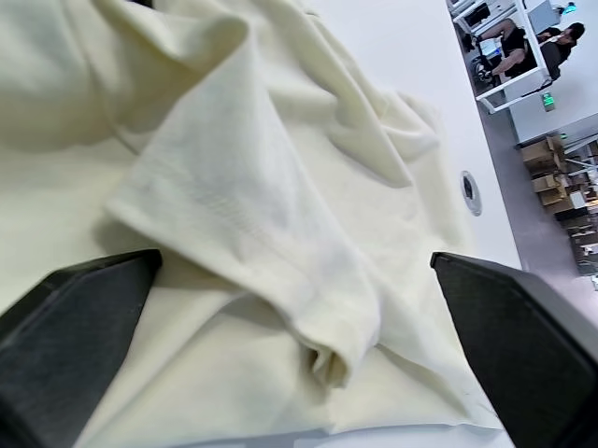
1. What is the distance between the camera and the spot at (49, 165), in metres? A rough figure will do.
0.09 metres
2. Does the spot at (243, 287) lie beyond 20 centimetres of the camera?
nope
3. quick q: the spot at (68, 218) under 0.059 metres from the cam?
nope
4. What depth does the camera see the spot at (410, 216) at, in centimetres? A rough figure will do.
23 centimetres
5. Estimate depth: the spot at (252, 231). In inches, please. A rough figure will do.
4 inches
